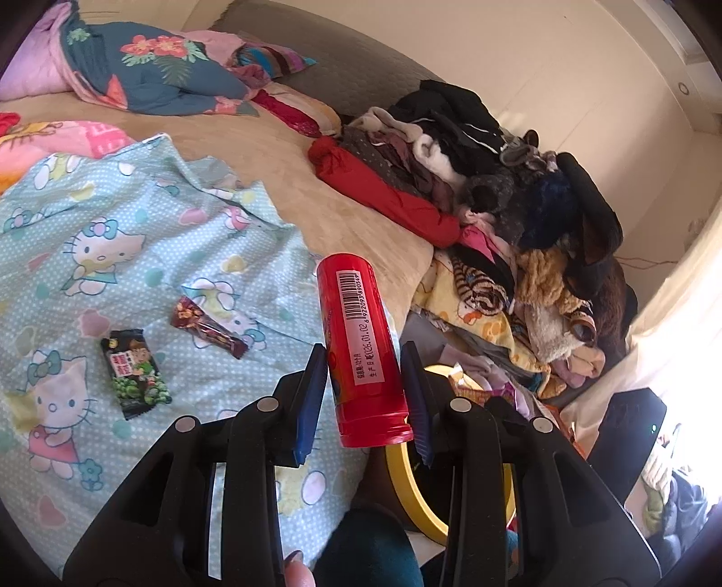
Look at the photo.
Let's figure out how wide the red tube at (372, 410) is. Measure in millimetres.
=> 28 mm
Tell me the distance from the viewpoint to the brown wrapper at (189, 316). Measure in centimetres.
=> Approximately 23.1 cm.
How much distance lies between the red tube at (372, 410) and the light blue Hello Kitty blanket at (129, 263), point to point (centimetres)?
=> About 27.2 cm, straight-line.
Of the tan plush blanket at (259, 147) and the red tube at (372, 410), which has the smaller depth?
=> The red tube is closer.
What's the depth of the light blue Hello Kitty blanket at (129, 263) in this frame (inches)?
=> It's roughly 8.2 in from the lens.
